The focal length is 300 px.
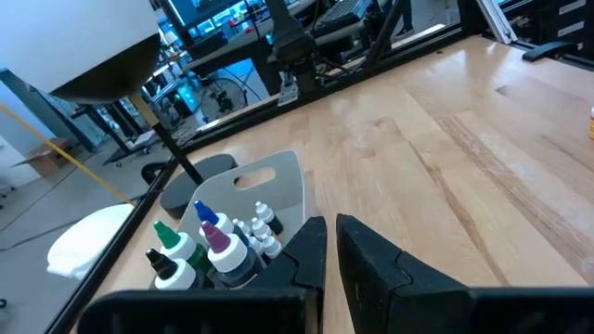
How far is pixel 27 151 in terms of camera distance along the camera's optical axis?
5286 millimetres

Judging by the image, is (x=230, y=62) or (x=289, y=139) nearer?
(x=289, y=139)

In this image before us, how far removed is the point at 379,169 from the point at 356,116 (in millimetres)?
183

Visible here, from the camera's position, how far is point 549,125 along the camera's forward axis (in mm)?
333

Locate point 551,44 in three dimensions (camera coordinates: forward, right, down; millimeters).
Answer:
(459, 389, -194)

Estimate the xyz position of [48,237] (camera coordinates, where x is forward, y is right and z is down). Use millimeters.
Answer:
(3221, -2715, 721)

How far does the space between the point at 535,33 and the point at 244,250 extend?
759 millimetres

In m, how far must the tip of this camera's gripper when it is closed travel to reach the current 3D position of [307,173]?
0.35

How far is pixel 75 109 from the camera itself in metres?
4.56

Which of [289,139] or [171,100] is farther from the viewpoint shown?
[171,100]

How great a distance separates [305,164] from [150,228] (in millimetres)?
297

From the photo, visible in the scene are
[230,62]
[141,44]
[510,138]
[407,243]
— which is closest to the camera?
[407,243]

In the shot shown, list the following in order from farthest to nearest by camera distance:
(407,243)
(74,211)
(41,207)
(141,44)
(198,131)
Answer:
(41,207) → (74,211) → (198,131) → (141,44) → (407,243)

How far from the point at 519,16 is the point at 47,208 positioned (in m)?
5.34

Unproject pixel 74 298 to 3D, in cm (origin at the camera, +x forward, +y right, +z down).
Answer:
(42.0, -31.8, 18.1)

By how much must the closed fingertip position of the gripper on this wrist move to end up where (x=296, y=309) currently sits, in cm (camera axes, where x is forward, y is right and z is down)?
(-7.5, -1.0, -0.3)

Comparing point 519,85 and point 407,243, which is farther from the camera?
point 519,85

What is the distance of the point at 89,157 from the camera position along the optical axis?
206.81 inches

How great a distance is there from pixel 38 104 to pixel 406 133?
6254 mm

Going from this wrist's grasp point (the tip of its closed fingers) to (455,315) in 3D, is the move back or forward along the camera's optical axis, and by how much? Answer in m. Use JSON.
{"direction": "back", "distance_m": 0.072}

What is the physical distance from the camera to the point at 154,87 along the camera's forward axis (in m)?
4.63

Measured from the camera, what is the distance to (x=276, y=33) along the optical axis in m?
0.63

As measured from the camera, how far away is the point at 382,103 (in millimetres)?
552

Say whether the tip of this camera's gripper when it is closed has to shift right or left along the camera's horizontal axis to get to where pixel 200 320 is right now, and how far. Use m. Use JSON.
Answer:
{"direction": "left", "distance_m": 0.022}

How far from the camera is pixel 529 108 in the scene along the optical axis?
1.216ft

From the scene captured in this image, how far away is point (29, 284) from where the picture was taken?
251.4 centimetres

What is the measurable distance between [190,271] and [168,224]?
0.31 m
